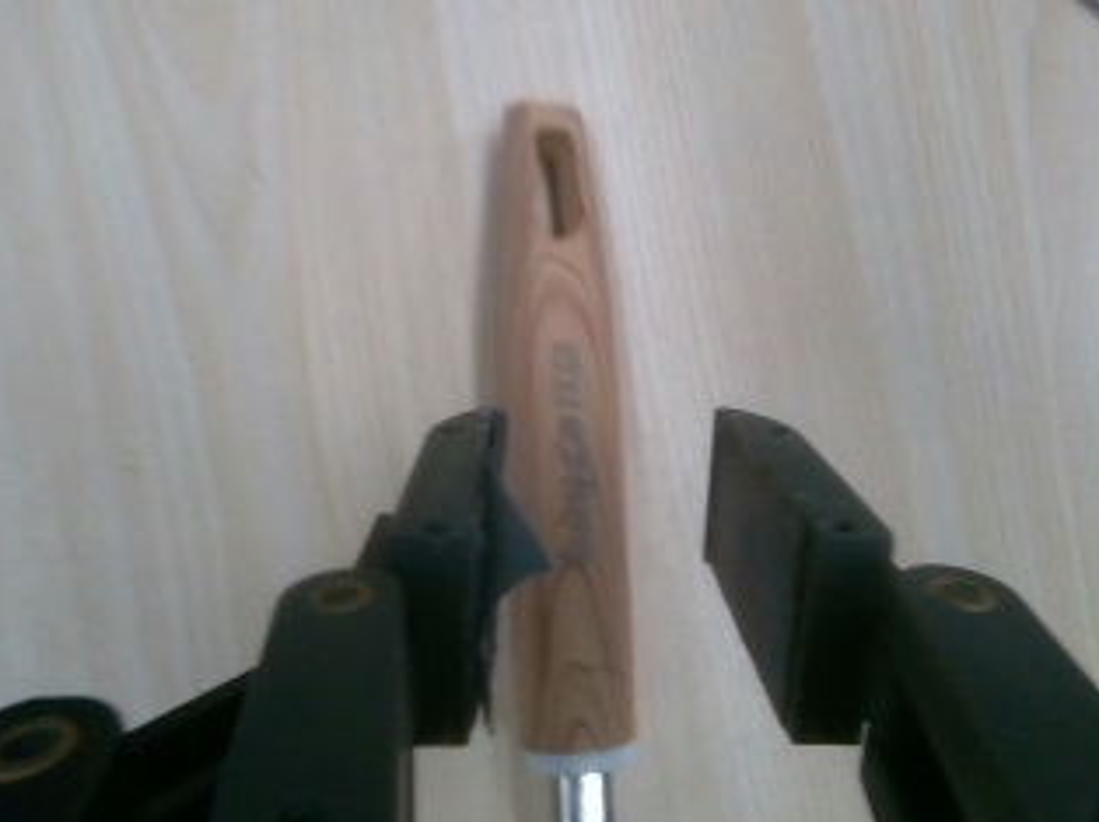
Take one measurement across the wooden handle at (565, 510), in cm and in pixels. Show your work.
Physical size ≈ 12.2 cm
Endpoints: (546, 105), (577, 755)
Size in the image = sqrt((577 - 546)^2 + (755 - 105)^2) = 651 px
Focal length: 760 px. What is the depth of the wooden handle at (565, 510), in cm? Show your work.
Distance from the camera = focal length * physical size / size in the image = 760 * 12.2 / 651 = 14.2 cm
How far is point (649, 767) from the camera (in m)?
0.149
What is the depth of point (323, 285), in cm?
15.0
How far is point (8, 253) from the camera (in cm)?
14.4
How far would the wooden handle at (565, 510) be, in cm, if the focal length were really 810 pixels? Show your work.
Distance from the camera = focal length * physical size / size in the image = 810 * 12.2 / 651 = 15.2 cm
